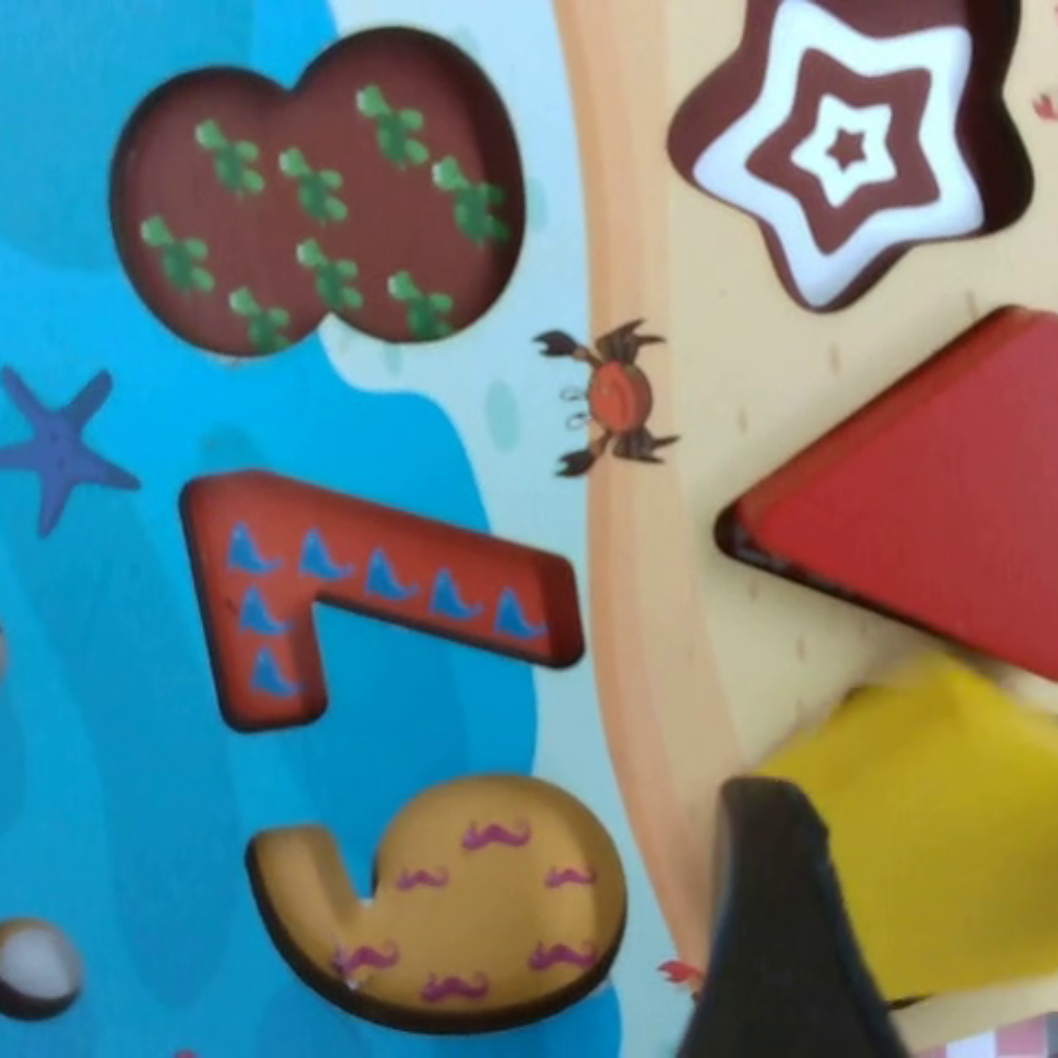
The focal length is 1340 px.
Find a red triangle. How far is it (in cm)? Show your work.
Location: (953, 497)
Edges: (893, 614), (1011, 307)
Span in pixels = sqrt((1011 - 893)^2 + (614 - 307)^2) = 329 px
Physical span ≈ 3.0 cm
Depth = focal length * physical span / span in pixels = 1340 * 3.0 / 329 = 12.2 cm
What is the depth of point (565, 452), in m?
0.13
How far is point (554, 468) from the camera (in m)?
0.13
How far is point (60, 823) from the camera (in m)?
0.13
